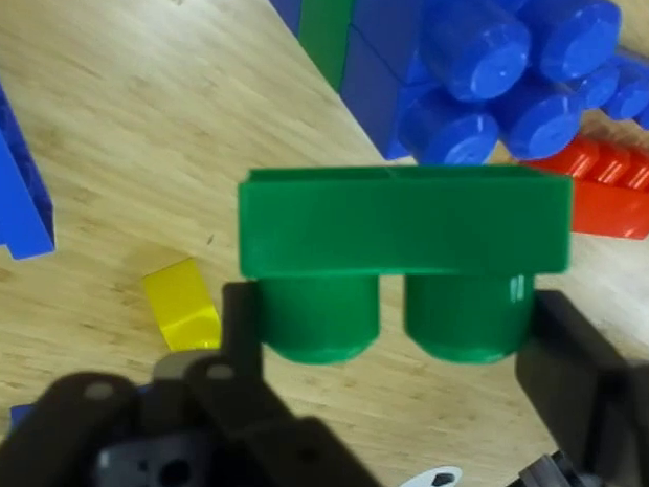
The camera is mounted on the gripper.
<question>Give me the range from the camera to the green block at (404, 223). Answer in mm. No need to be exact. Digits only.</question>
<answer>136</answer>
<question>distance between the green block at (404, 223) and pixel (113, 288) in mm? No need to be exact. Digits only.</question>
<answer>309</answer>
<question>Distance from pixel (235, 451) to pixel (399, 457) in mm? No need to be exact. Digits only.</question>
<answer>664</answer>
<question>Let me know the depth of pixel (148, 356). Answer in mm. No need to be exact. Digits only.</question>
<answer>472</answer>
